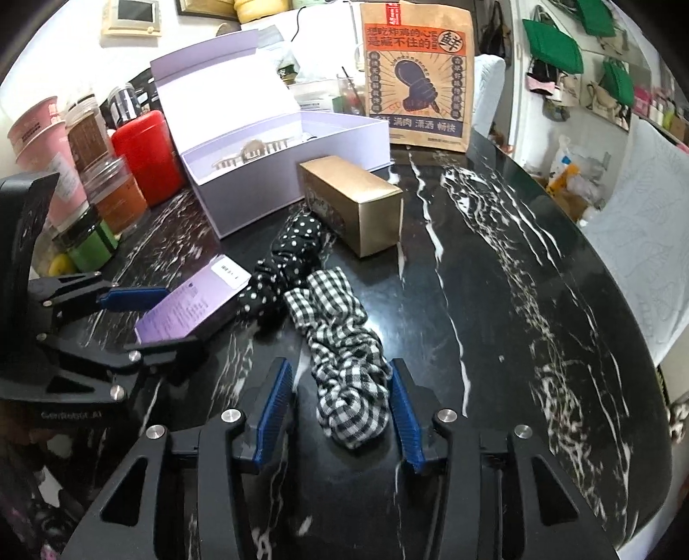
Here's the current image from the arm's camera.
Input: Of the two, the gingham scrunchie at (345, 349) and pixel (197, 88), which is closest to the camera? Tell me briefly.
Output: That would be the gingham scrunchie at (345, 349).
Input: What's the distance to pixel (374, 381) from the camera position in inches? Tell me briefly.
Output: Its depth is about 4.0 inches.
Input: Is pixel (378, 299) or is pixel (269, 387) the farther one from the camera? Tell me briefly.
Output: pixel (378, 299)
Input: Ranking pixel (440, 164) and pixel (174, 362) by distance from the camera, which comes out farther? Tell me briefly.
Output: Pixel (440, 164) is more distant.
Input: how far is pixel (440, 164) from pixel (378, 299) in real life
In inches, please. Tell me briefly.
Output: Around 9.5 inches, point to point.
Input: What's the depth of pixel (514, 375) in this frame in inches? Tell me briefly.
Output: About 4.5 inches from the camera.
